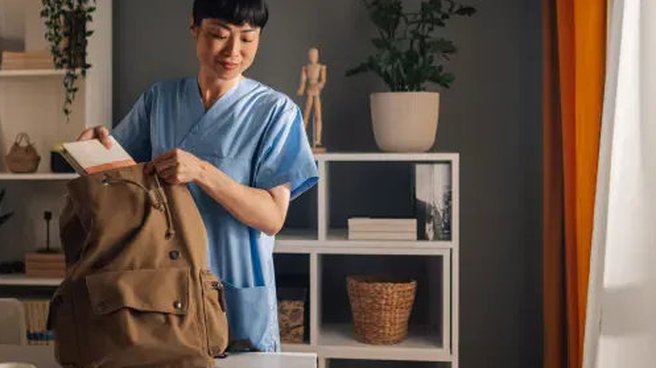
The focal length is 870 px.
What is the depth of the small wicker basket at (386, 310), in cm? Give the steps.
Edges: (346, 290), (416, 290)
Actual size ≈ 24.4 cm
Size in pixels = 416 - 346 = 70 px
Depth = focal length × actual size / size in pixels = 870 × 24.4 / 70 = 303.3 cm
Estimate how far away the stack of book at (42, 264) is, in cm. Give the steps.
Edges: (24, 264), (65, 265)
Actual size ≈ 15.7 cm
Size in pixels = √((65 - 24)² + (265 - 264)²) = 41 px
Depth = focal length × actual size / size in pixels = 870 × 15.7 / 41 = 333.1 cm
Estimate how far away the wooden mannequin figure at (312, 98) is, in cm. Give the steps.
Edges: (318, 51), (312, 146)
Actual size ≈ 34.8 cm
Size in pixels = √((318 - 312)² + (146 - 51)²) = 95 px
Depth = focal length × actual size / size in pixels = 870 × 34.8 / 95 = 318.7 cm
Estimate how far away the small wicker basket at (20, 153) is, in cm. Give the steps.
Edges: (22, 132), (22, 173)
Actual size ≈ 15.8 cm
Size in pixels = 173 - 132 = 41 px
Depth = focal length × actual size / size in pixels = 870 × 15.8 / 41 = 335.3 cm
